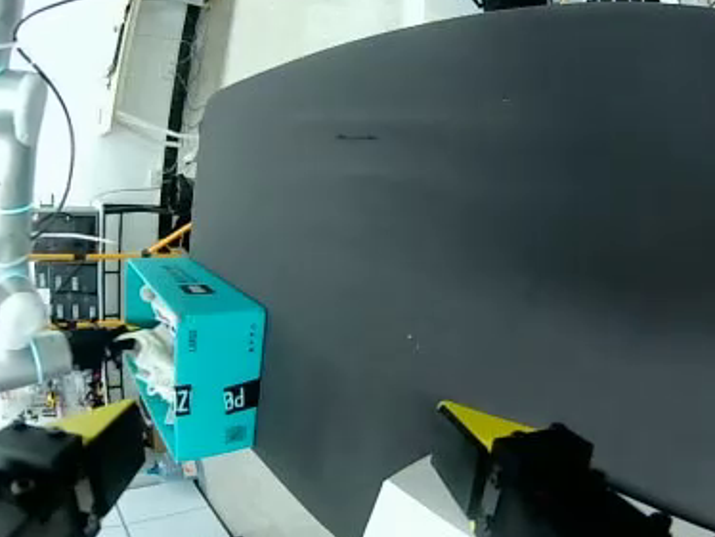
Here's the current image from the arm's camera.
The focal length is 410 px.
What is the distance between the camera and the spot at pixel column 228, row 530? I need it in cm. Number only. 260
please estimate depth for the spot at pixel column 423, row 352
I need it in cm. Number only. 42
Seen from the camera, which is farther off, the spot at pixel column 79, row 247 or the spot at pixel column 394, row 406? spot at pixel column 79, row 247
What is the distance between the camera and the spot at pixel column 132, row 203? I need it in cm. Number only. 295
